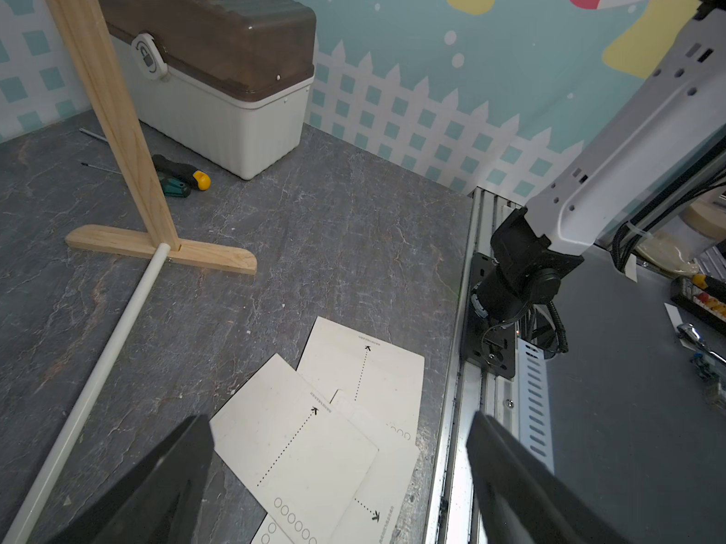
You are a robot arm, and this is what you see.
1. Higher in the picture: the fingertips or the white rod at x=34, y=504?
the fingertips
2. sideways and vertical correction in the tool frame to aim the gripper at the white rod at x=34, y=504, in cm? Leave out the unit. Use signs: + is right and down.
(-22.6, 16.8)
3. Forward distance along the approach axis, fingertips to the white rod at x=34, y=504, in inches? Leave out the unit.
2.6
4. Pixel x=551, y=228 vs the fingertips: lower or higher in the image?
higher
